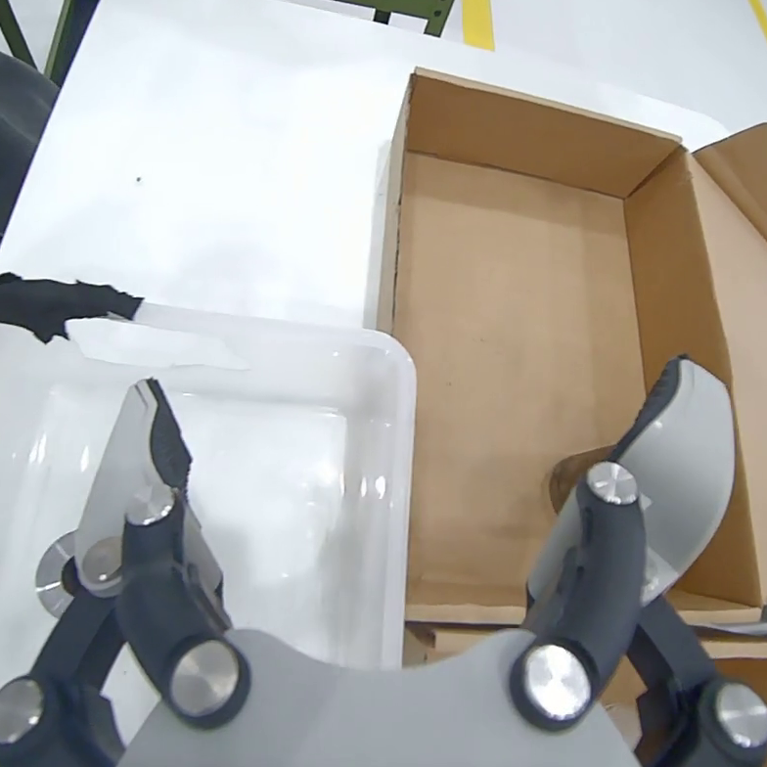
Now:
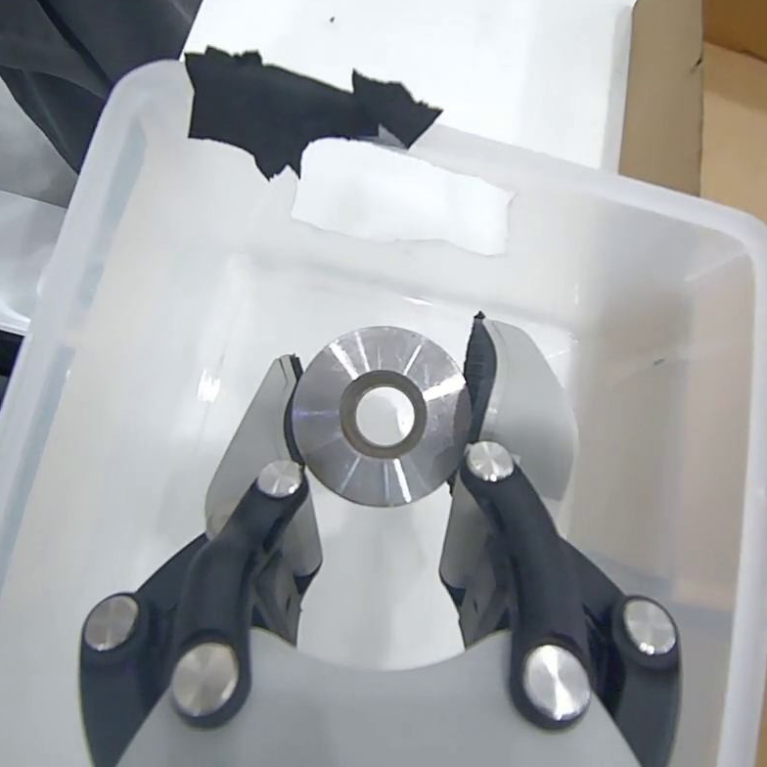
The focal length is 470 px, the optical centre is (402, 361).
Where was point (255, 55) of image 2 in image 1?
[9, 275]
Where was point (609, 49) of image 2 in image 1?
[374, 176]
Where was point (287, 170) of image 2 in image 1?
[55, 337]
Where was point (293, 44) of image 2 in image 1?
[106, 201]
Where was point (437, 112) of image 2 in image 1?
[140, 299]
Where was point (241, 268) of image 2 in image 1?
[61, 392]
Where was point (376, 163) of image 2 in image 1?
[117, 328]
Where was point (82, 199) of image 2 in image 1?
out of view
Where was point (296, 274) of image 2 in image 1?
[109, 391]
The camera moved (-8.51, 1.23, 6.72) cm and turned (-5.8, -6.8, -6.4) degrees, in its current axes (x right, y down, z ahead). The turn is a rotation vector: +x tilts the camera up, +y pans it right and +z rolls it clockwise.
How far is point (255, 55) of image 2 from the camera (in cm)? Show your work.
Match in image 1: (9, 275)
Lens distortion: too large to triangulate
Depth ≈ 11.9 cm
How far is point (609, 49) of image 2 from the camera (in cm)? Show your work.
Match in image 1: (374, 176)
Lens distortion: too large to triangulate
Depth ≈ 26.4 cm
